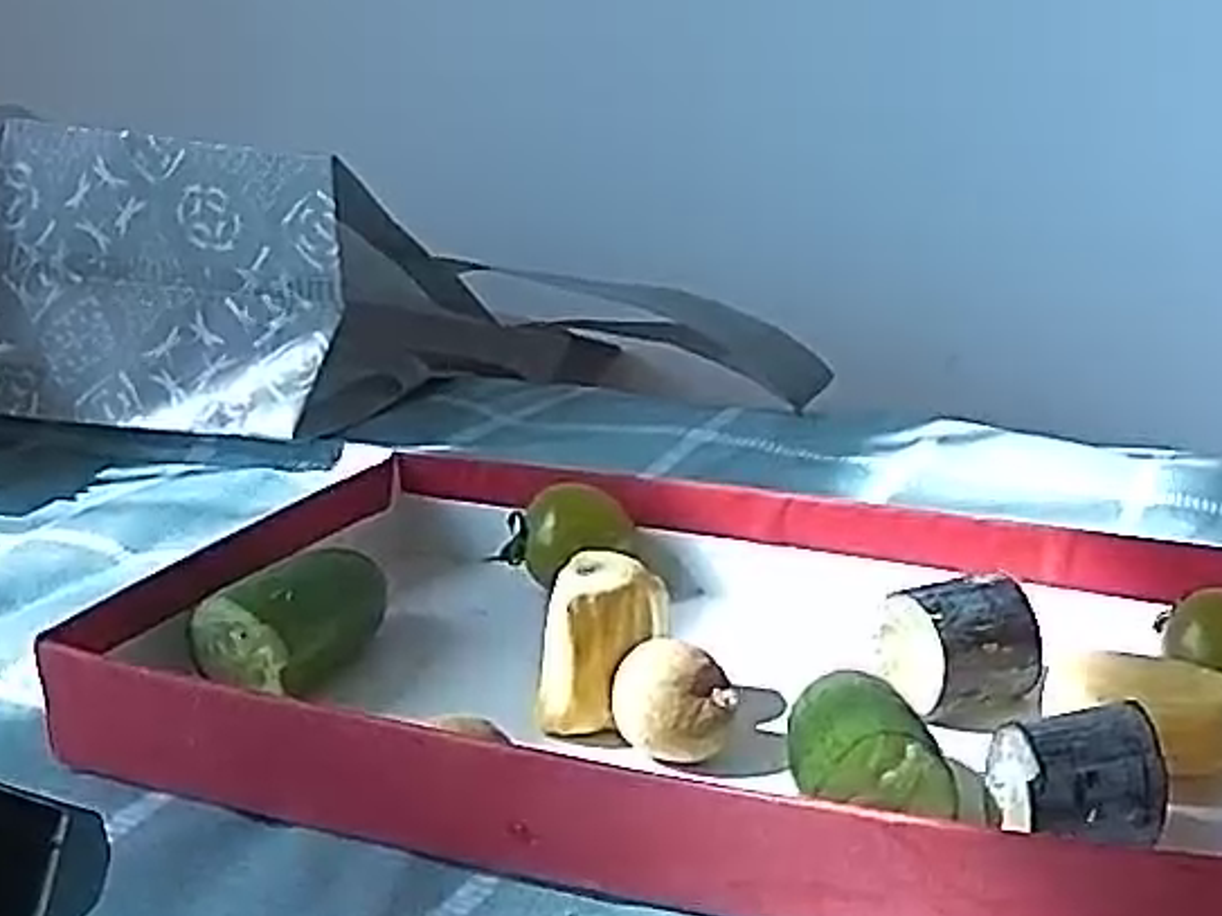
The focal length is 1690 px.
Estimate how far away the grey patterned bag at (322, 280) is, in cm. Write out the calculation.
Actual size ~ 10.8 cm
Edge pixels: (298, 438), (340, 164)
Apparent size = sqrt((340 - 298)**2 + (438 - 164)**2) = 277 px
Depth = focal length * actual size / apparent size = 1690 * 10.8 / 277 = 65.9 cm
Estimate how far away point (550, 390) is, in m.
0.779
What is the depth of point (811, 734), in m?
0.372
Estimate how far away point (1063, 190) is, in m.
0.818
